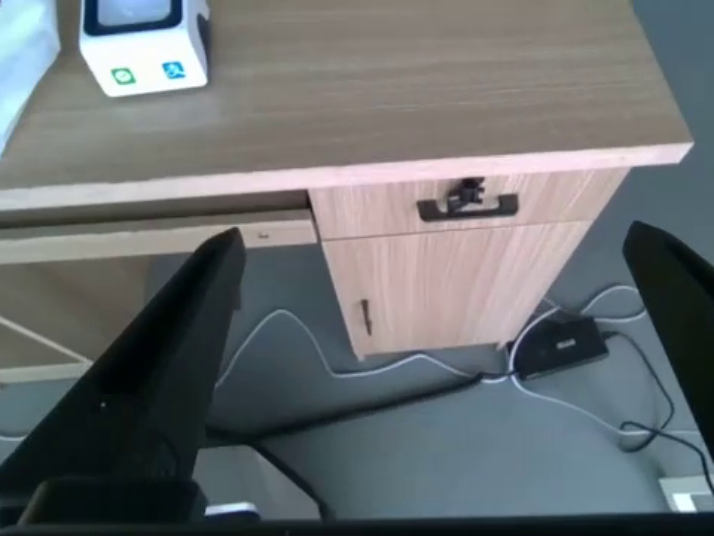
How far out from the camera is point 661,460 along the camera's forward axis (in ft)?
3.208

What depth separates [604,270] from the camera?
3.740 feet

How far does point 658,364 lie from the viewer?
105.0cm

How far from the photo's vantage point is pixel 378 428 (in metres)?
1.020

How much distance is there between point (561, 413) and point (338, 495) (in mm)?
511

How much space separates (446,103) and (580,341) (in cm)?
81.9

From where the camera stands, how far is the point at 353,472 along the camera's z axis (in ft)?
3.267

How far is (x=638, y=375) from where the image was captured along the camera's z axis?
1.042m

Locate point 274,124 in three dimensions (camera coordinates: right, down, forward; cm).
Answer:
(-7.0, -12.4, 41.5)

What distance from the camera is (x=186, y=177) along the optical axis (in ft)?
1.310

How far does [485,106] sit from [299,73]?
17.0 centimetres

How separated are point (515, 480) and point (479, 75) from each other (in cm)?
86.8

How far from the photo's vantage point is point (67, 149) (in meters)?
0.417

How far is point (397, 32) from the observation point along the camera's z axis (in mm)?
450

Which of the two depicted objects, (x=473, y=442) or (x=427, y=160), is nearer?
(x=427, y=160)

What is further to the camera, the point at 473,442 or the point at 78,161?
the point at 473,442

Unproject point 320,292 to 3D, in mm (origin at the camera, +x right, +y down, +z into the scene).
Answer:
(-79, 52, 1073)

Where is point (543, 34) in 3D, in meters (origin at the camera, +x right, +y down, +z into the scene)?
(0.177, -0.222, 0.436)

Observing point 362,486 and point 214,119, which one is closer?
point 214,119

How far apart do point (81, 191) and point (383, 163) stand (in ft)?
0.813

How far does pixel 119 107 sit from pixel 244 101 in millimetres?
110
